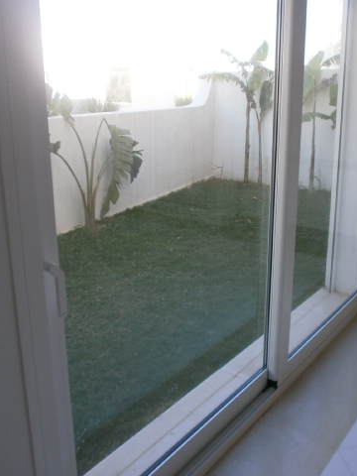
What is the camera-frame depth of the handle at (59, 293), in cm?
121.4
